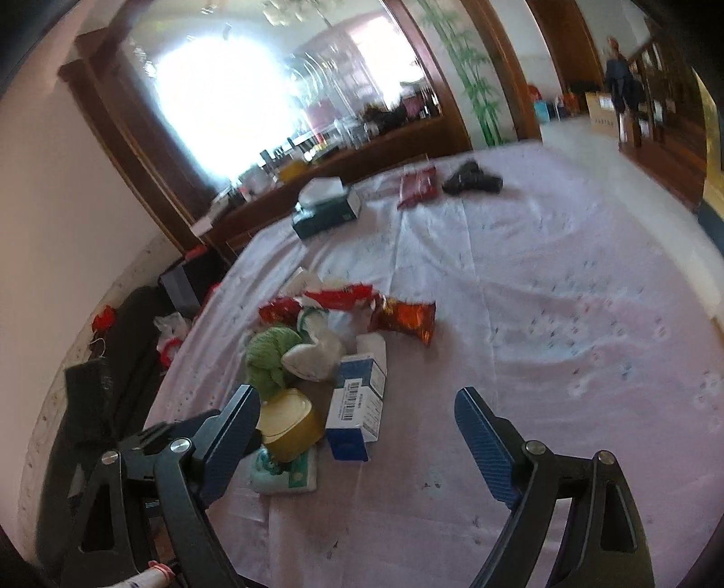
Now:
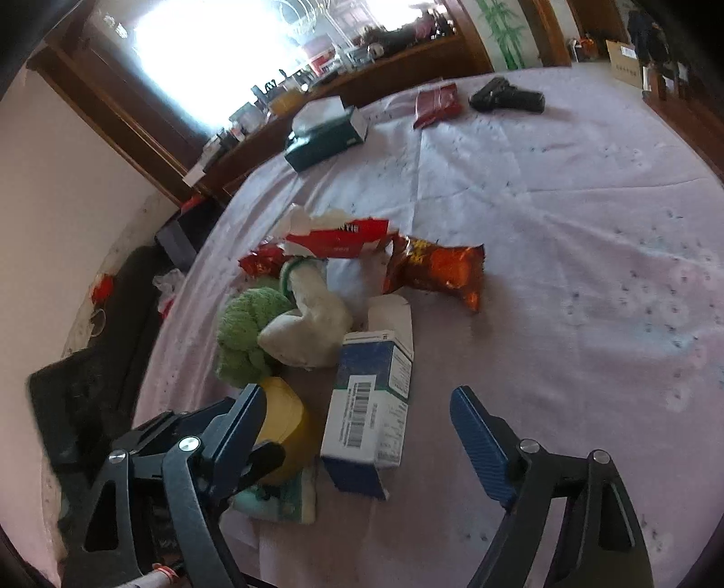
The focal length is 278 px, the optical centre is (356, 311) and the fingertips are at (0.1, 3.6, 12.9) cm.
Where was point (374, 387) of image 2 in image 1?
[361, 384]
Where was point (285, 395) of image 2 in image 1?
[300, 396]
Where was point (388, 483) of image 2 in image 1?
[370, 451]
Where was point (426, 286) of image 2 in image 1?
[396, 328]
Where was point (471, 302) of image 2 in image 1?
[424, 338]
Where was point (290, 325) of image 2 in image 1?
[306, 350]
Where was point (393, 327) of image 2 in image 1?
[373, 352]
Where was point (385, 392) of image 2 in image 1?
[368, 387]
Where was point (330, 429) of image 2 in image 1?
[332, 412]
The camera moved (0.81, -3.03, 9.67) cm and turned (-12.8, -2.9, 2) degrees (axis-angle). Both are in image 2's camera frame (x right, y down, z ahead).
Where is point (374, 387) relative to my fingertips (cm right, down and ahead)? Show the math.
Match in image 1: (361, 384)
Lens distortion: small
Without the rotation = (361, 384) rotated by (12.8, 2.9, -2) degrees = (376, 320)
Shift in y = 320 − 387 = -67 px
Pixels from centre = 320 − 311 = 9 px
Depth = (focal length × move down − pixels from centre × move ahead) ÷ shift = (278 × (-3.03) − 9 × 9.67) ÷ (-67) = (-842.34 − 87.03) ÷ (-67) = -929.37 ÷ (-67) = 13.9 cm
Right of the camera = (x − centre x) × depth ÷ focal length = (374 − 356) × 13.9 ÷ 278 = 0.9 cm
Down from the camera = (y − centre y) × depth ÷ focal length = (387 − 311) × 13.9 ÷ 278 = 3.8 cm
Offset = (right, down, depth) − fingertips = (0.9, 3.8, 13.9) − (0.1, 3.6, 12.9) = (0.8, 0.2, 1.0) cm
Between the fingers? maybe
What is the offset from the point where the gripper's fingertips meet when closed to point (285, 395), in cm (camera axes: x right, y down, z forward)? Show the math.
Match in image 1: (300, 396)
Lens distortion: small
Without the rotation = (300, 396) rotated by (12.8, 2.9, -2) degrees = (318, 333)
Shift in y = 333 − 395 = -62 px
Pixels from centre = 333 − 311 = 22 px
Depth = (focal length × move down − pixels from centre × move ahead) ÷ shift = (278 × (-3.03) − 22 × 9.67) ÷ (-62) = (-842.34 − 212.74) ÷ (-62) = -1055.08 ÷ (-62) = 17.0 cm
Right of the camera ≈ -4.6 cm
Down from the camera ≈ 5.4 cm
Offset = (right, down, depth) − fingertips = (-4.6, 5.4, 17.0) − (0.1, 3.6, 12.9) = (-4.7, 1.8, 4.1) cm
Between the fingers? no
